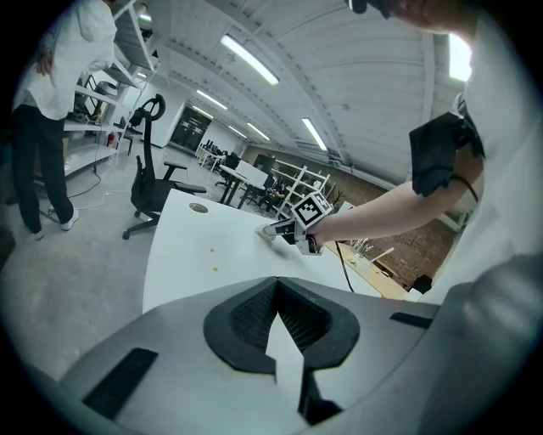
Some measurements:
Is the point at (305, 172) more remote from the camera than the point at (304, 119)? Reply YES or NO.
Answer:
YES
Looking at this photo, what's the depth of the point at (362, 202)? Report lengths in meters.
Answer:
3.38 meters
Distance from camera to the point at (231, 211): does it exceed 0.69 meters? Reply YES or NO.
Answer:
NO
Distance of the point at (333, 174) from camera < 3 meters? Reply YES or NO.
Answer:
NO
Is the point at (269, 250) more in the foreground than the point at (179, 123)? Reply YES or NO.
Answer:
YES
